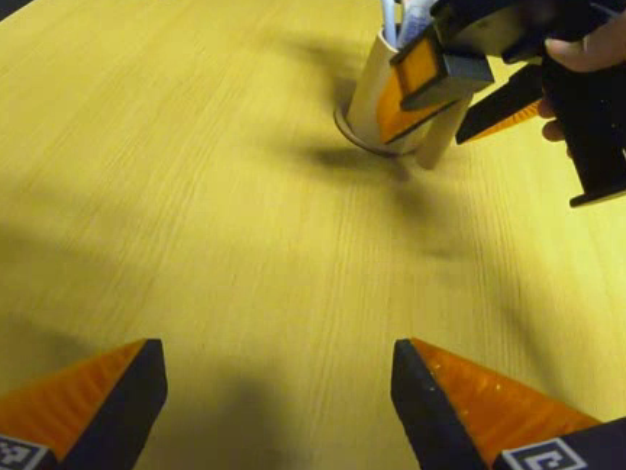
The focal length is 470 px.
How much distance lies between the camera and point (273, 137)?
0.387 meters

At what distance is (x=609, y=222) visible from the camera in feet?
1.371

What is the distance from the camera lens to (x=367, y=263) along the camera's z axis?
0.327 meters

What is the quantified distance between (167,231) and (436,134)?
23.1cm

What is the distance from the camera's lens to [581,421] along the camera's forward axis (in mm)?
99

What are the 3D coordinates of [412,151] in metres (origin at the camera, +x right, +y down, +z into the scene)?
(0.092, -0.085, 0.413)

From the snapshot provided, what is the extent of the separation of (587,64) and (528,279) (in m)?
0.213

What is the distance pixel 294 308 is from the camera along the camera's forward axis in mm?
291

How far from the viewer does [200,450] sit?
219 millimetres

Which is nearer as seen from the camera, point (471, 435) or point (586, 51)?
point (471, 435)

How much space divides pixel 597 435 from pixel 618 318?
32.0 cm

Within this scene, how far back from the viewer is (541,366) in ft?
0.977

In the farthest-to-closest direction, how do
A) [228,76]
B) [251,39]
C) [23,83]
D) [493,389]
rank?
[251,39]
[228,76]
[23,83]
[493,389]

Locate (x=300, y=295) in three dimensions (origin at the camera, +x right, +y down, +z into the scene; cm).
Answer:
(-0.8, 4.5, 29.9)

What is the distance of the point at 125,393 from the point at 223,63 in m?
0.413

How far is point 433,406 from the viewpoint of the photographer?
0.387ft

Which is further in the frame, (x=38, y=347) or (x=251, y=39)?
(x=251, y=39)

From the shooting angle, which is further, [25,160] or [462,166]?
[462,166]

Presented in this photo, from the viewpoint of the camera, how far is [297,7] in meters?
0.569

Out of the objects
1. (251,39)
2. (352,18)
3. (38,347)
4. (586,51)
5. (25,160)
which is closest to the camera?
(586,51)

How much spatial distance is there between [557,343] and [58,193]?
0.387 m

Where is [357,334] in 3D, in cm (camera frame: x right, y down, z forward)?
(2.8, 7.3, 29.0)

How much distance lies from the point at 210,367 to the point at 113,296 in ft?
0.248
